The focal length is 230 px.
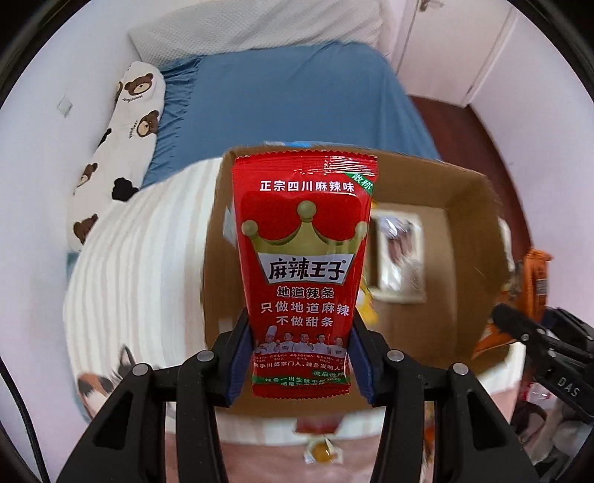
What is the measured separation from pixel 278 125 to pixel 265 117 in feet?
0.224

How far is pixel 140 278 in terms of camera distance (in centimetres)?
25.1

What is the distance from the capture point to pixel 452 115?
128.4 cm

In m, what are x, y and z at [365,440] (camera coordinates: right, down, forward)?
(0.096, 0.266, 0.228)

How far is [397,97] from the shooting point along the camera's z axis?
2.364 ft

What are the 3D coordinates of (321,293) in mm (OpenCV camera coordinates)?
(10, 17, 89)

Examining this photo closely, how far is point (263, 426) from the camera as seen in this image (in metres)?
0.228

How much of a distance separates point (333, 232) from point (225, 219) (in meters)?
0.155

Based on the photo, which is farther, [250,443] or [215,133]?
[215,133]

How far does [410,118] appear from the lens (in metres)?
0.698

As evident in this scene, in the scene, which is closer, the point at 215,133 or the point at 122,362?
the point at 122,362

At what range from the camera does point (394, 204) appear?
289 millimetres

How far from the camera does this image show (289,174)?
0.078m

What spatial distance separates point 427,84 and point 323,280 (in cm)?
196.1

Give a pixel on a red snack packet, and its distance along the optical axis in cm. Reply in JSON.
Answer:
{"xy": [303, 260], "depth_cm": 8.5}

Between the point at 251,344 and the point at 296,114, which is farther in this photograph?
the point at 296,114

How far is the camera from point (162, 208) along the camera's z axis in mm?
288

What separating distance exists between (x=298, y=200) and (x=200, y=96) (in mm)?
1068
